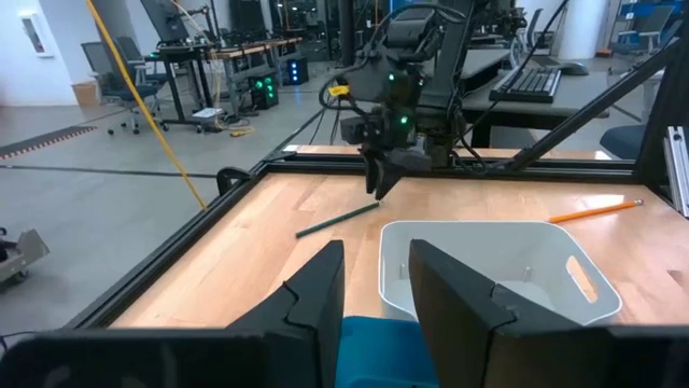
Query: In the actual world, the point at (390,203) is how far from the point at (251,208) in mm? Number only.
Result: 247
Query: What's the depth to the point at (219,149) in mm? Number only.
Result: 3442
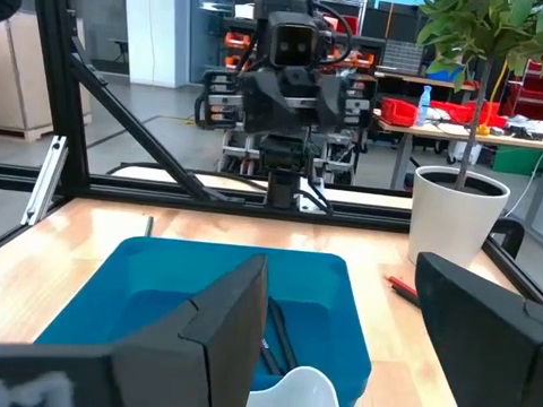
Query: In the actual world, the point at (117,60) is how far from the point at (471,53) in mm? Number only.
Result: 5686
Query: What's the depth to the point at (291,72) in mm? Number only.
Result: 377
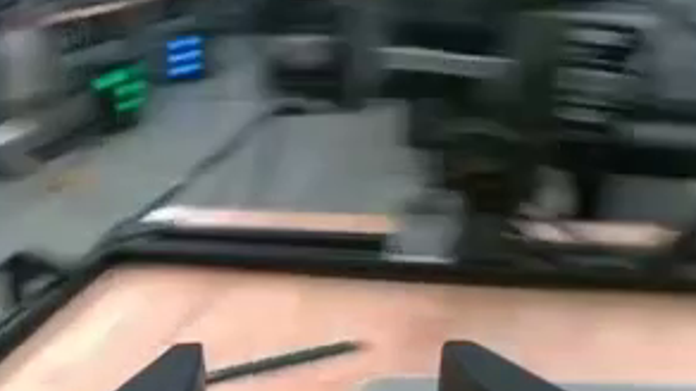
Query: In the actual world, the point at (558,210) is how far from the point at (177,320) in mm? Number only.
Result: 489
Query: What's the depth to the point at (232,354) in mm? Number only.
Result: 583
